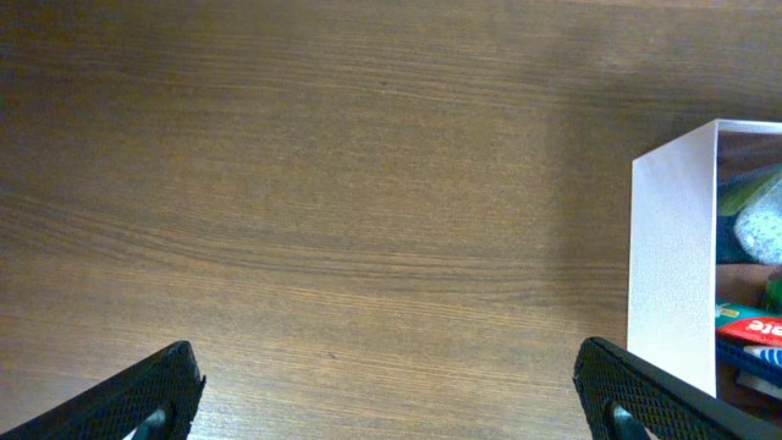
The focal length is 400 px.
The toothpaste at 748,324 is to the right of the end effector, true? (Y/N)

Y

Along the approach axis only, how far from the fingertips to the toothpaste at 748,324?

Approx. 0.154 metres

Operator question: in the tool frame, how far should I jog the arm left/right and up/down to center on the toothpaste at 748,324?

Right: 0.259 metres, down: 0.121 metres

